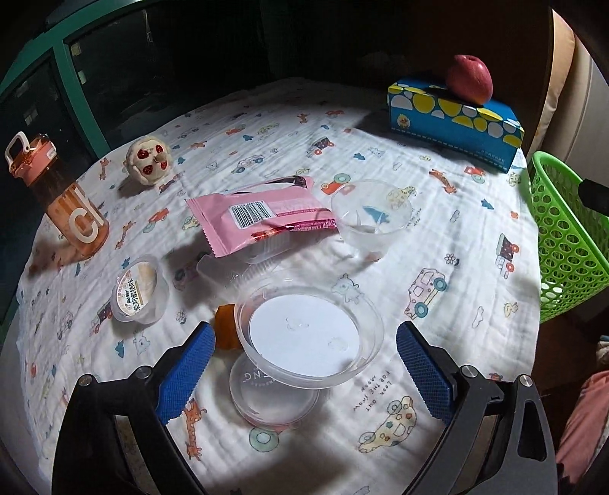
Operator: how much deeper in the frame is the round plush toy at pixel (149, 160) than the pink wrapper at pixel (259, 213)
Robot: About 11.2 cm
Operator: What's the straight distance from the small labelled pudding cup at pixel (139, 289) over to the round plush toy at pixel (149, 160)?
Robot: About 22.9 cm
Operator: Tell me the distance from the viewpoint to the orange scrap at pixel (225, 328).
Robot: About 15.9 cm
